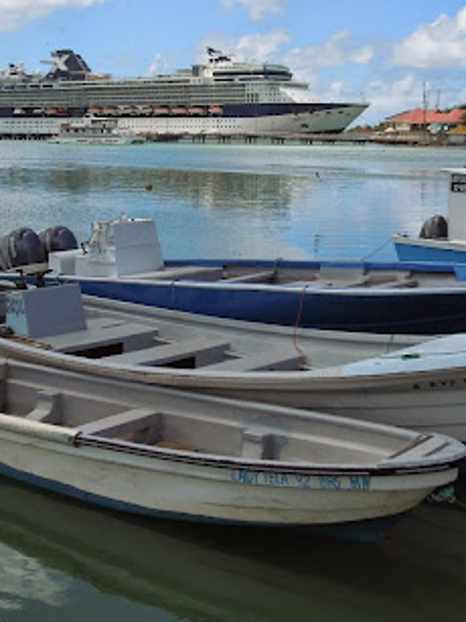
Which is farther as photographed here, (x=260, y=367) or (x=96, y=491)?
(x=260, y=367)

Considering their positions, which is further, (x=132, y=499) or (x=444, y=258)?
(x=444, y=258)

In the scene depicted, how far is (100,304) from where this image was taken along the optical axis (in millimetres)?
11216

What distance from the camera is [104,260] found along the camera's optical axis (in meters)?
12.3

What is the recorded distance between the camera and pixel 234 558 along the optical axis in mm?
6890

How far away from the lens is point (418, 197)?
45468 millimetres

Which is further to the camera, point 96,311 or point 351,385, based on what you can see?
point 96,311

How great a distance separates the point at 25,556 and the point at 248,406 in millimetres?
2000

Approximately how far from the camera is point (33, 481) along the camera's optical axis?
303 inches

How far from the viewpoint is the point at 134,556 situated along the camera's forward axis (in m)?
6.97

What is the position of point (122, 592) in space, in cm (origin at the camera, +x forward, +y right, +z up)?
(655, -76, -190)

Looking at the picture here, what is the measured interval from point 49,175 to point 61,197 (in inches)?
750

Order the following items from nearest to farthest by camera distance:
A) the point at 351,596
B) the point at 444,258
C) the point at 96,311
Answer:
1. the point at 351,596
2. the point at 96,311
3. the point at 444,258

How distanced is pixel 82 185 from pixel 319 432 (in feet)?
153

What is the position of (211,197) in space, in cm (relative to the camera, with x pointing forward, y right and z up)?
(4356, -102, 543)

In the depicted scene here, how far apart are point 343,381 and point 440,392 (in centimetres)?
75

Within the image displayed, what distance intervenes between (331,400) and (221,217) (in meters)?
27.2

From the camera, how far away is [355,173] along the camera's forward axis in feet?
226

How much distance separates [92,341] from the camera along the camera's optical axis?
30.7ft

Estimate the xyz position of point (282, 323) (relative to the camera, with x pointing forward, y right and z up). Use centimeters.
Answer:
(1127, 60, -13)

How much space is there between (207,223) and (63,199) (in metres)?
12.4

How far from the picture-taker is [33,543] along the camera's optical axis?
23.6ft

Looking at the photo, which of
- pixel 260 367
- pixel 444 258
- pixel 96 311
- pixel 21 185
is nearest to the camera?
pixel 260 367
